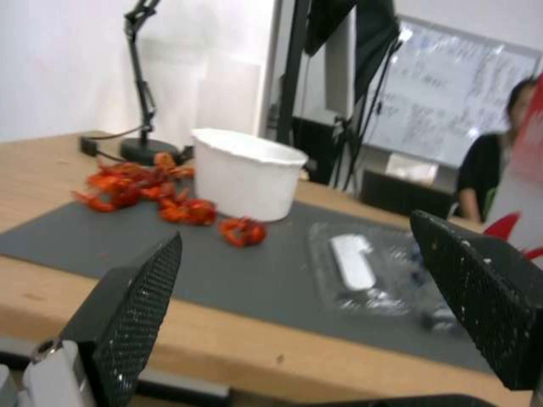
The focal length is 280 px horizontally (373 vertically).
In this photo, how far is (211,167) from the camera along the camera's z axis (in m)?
0.457

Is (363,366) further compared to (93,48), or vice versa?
(93,48)

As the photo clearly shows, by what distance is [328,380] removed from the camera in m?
0.230

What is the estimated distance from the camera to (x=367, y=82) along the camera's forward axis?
4.350ft

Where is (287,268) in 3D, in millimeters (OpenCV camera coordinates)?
(22, 63, 372)

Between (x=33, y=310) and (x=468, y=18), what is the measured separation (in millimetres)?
3130

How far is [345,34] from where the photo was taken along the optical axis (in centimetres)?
123.2

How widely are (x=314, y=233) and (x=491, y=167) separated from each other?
185.8cm

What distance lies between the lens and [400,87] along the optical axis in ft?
8.075

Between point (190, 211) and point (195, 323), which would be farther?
point (190, 211)

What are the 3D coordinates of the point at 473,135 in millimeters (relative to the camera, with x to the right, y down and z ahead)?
(1876, -490, 2534)

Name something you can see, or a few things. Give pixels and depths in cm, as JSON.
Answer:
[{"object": "lid", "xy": [353, 271], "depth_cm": 35.0}]

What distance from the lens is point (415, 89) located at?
246.2 cm

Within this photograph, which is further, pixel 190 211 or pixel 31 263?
pixel 190 211

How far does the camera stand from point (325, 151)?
266.6 cm

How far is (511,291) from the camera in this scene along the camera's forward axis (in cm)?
7.0

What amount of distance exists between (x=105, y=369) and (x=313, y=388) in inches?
7.74

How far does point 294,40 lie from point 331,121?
6.134 feet
